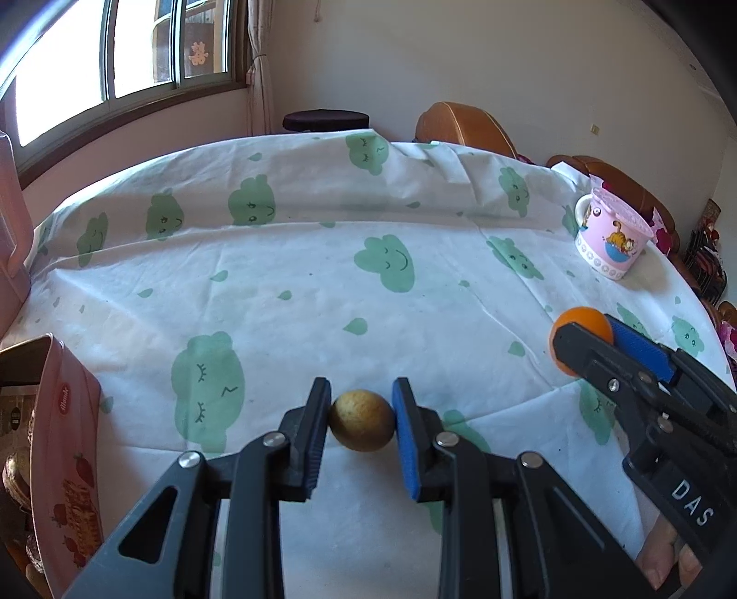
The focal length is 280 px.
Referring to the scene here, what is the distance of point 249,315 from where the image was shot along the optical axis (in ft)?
0.533

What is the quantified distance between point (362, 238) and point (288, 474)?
0.638 feet

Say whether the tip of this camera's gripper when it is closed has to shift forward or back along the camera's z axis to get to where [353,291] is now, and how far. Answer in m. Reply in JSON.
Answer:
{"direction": "forward", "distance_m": 0.054}

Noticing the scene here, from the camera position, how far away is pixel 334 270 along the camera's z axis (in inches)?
7.78

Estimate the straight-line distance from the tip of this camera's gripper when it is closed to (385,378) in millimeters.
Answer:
19

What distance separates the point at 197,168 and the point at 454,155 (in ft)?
0.901

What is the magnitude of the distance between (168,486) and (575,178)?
55.6 centimetres

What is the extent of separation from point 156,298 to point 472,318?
0.729 feet

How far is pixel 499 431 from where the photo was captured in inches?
4.94

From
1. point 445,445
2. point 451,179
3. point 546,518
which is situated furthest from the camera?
point 451,179

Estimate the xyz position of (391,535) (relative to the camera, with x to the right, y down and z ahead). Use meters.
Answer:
(0.013, 0.092, 0.091)

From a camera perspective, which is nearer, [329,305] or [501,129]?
[329,305]

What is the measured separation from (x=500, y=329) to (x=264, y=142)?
27.2cm

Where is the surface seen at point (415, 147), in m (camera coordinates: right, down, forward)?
(0.061, -0.187, 0.271)

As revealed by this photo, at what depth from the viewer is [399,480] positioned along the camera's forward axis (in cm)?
10.9

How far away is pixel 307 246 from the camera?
0.215m

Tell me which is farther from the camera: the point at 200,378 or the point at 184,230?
the point at 184,230

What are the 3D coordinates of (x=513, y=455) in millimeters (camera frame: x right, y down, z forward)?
(78, 72, 116)

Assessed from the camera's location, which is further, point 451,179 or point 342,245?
point 451,179

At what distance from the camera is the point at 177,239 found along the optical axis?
20.9 cm

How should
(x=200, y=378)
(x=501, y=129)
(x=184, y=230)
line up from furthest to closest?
(x=501, y=129) > (x=184, y=230) > (x=200, y=378)

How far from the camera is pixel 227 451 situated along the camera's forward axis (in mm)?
108

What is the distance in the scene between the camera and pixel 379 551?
0.282ft

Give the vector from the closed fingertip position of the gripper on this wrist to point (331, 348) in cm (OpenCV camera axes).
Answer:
(-1.6, -1.7, 2.3)

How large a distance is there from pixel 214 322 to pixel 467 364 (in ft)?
0.501

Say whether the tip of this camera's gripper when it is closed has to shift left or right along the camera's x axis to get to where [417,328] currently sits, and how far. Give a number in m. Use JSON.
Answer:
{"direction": "right", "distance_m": 0.035}

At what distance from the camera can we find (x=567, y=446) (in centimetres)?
11.7
